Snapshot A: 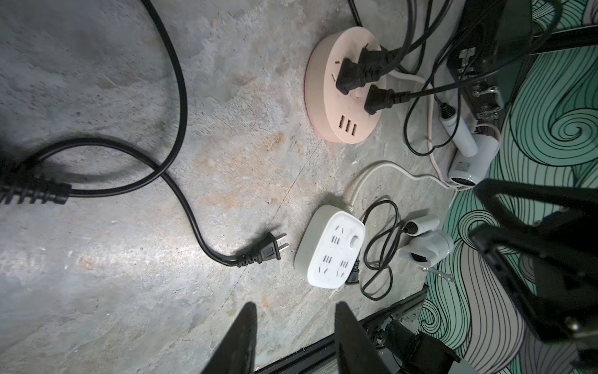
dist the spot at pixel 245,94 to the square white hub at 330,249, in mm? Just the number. 191
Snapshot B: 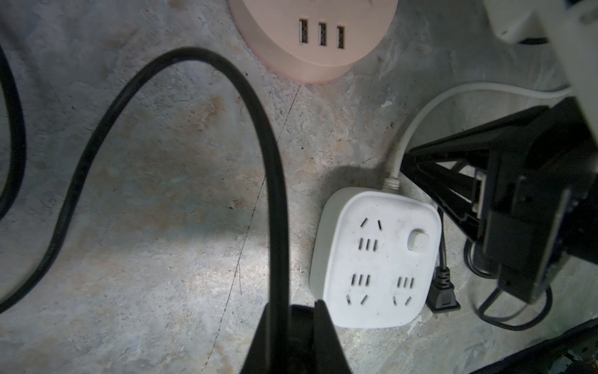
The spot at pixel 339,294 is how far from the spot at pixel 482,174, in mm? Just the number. 114
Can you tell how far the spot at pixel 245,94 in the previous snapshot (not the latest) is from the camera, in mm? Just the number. 184
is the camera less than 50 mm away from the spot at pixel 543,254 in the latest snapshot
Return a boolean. False
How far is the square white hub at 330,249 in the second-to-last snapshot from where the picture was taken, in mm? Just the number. 266
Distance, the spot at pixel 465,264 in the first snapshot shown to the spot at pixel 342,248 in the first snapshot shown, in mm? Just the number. 626
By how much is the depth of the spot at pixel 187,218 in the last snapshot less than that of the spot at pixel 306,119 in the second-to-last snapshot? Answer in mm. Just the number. 88
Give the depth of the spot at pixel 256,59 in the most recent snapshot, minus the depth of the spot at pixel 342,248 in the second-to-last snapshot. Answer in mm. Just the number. -139
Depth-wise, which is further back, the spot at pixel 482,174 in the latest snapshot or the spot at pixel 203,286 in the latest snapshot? spot at pixel 203,286 in the latest snapshot
